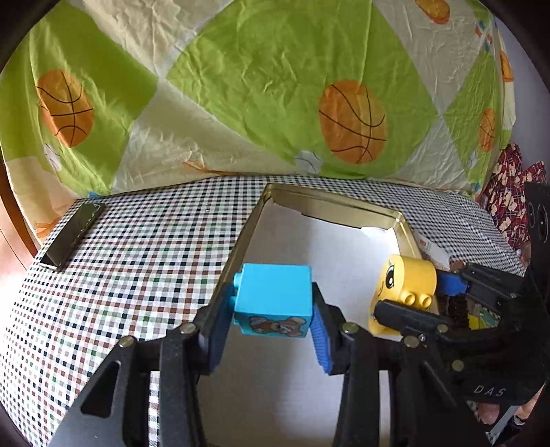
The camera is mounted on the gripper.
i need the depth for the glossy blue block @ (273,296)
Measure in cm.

The camera is 10.0 centimeters from the glossy blue block @ (273,296).

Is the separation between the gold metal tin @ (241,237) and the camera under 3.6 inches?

Nope.

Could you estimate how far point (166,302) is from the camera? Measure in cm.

It's about 18.6 centimeters away.

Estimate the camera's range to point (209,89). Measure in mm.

It's roughly 244 millimeters from the lens.

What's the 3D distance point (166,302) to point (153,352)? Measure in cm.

The distance is about 13.5 centimeters.

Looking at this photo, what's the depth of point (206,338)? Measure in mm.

Estimated at 71 millimeters.

